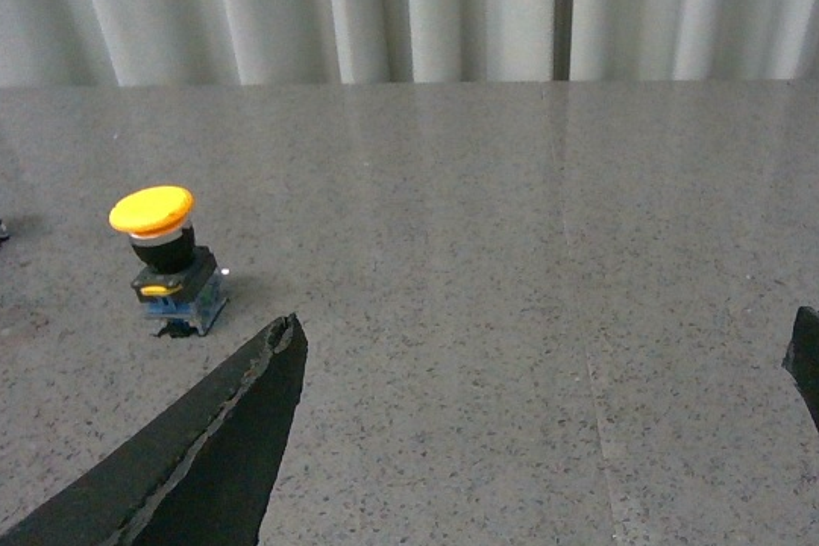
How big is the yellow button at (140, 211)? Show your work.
True span: about 3.7 cm
Edges: (111, 211), (188, 211)
Span in pixels = 188 - 111 = 77 px
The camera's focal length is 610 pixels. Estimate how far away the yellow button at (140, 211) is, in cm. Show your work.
Depth = focal length * true span / span in pixels = 610 * 3.7 / 77 = 29.3 cm
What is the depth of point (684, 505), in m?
0.24
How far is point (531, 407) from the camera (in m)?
0.29
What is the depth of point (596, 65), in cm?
69.5
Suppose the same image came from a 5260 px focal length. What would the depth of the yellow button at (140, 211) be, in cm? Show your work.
Depth = focal length * true span / span in pixels = 5260 * 3.7 / 77 = 252.8 cm
